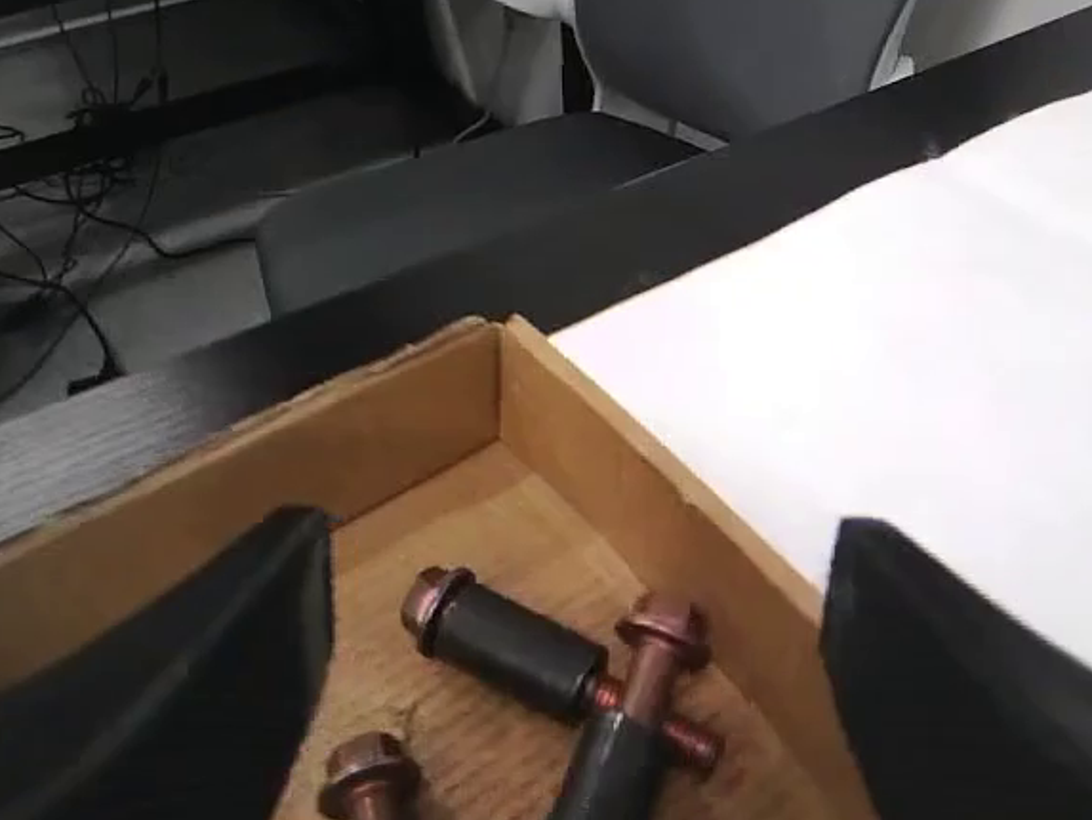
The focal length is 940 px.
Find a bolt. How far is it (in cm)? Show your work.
Pixel: (370, 771)
Endpoints: (325, 766), (413, 793)
Size in the image = √((413 - 325)² + (793 - 766)²) = 92 px
Physical size ≈ 1.8 cm
Distance from the camera = focal length · physical size / size in the image = 940 · 1.8 / 92 = 18.4 cm
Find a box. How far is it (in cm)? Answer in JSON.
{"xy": [467, 451], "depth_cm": 26.0}
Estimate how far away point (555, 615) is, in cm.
22.6
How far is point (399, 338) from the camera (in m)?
0.311
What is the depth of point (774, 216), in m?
0.353
